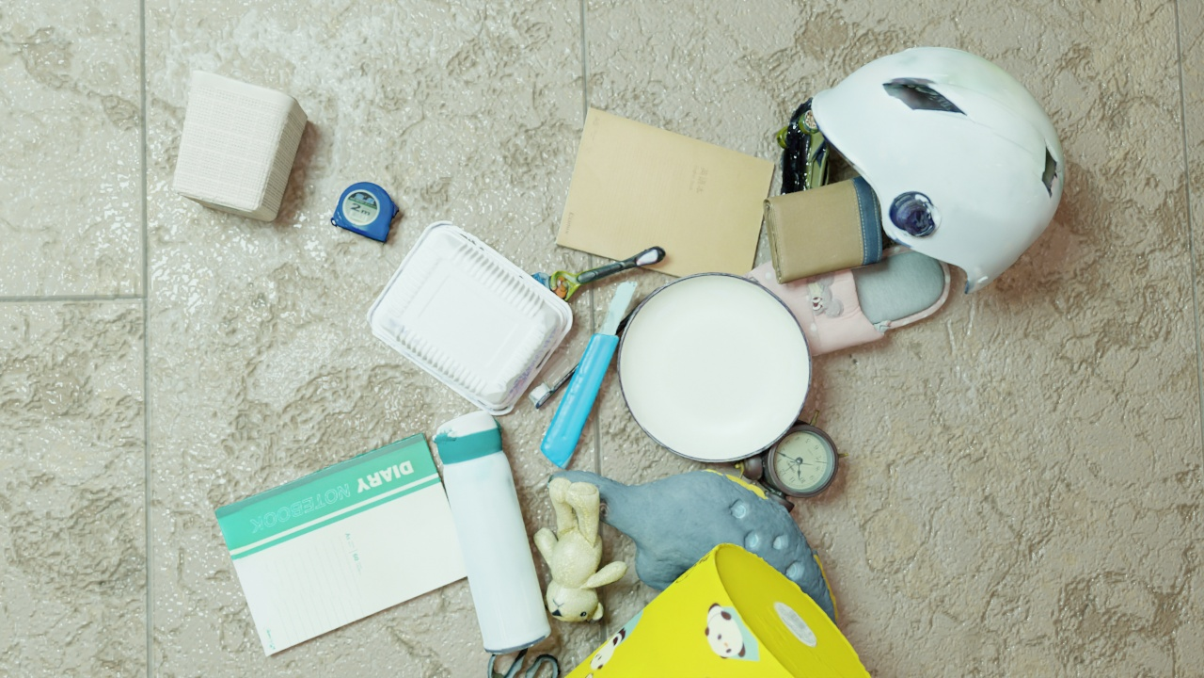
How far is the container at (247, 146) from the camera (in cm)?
80.4
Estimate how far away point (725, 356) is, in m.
0.853
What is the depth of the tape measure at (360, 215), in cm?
85.0
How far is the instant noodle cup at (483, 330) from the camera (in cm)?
83.7
